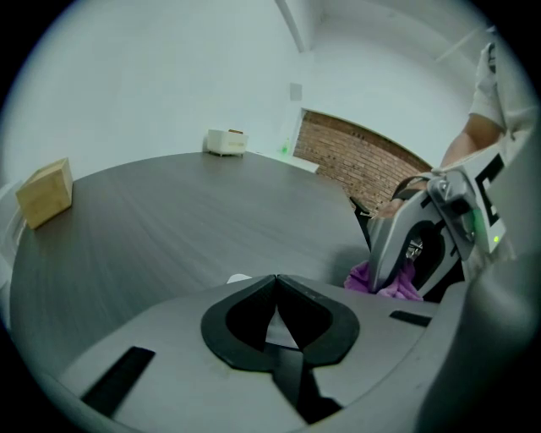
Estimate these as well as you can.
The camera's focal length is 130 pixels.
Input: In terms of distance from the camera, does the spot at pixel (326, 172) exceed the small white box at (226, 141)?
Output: Yes
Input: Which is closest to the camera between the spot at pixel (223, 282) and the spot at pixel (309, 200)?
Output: spot at pixel (223, 282)
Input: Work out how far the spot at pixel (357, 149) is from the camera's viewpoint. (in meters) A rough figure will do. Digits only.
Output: 1.38
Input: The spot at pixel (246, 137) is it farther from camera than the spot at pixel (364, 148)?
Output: No
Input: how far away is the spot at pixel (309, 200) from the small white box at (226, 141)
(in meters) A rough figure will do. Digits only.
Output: 0.51
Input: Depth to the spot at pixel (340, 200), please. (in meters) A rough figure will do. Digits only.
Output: 0.46
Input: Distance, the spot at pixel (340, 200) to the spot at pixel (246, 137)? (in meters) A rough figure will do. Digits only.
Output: 0.61
